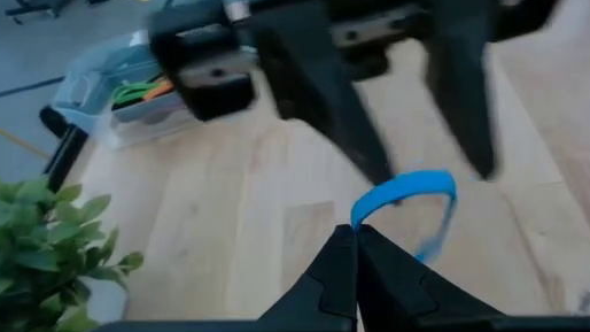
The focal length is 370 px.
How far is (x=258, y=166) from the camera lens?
0.39 meters

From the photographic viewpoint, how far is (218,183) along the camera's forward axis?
39.5cm

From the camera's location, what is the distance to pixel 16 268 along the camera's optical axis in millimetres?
234

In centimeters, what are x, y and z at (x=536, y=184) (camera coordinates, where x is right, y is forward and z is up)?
(19.2, 28.3, -1.5)

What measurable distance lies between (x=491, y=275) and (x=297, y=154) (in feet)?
0.69

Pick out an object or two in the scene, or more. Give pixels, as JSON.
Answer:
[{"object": "blue band", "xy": [408, 191]}]

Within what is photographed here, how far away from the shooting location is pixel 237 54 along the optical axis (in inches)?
6.21

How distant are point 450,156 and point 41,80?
3231 millimetres

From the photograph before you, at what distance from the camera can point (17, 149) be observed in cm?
226.5

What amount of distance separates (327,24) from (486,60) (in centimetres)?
5.7

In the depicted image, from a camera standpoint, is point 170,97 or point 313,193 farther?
point 170,97

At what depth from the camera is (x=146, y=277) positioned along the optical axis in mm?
345

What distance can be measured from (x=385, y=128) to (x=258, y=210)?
0.491ft

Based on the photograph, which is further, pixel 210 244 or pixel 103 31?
pixel 103 31

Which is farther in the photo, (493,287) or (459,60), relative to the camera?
(493,287)

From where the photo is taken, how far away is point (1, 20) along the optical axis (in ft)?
13.14

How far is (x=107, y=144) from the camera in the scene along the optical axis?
48.9cm

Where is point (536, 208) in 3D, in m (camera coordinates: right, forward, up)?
(0.184, 0.271, -0.032)
